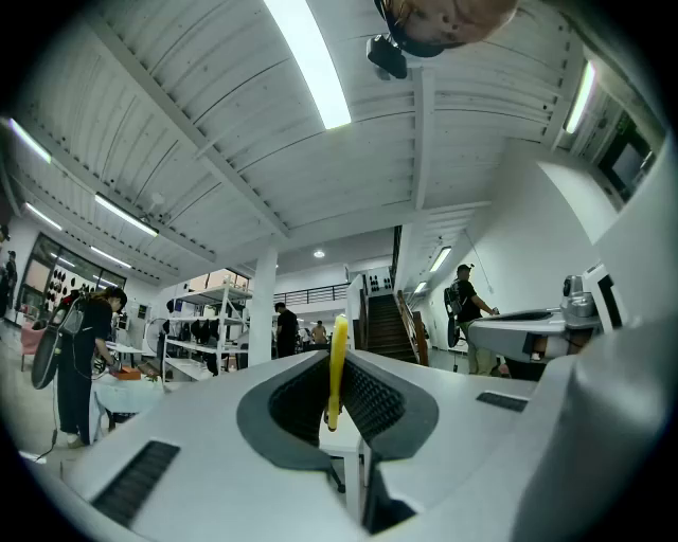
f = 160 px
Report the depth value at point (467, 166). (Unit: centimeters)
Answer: approximately 146.3 cm
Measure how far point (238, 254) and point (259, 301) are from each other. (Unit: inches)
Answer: approximately 47.7 in
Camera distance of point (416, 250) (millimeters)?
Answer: approximately 3189 mm
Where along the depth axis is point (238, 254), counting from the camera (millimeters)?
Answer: approximately 2771 mm
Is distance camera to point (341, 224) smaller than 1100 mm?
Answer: no
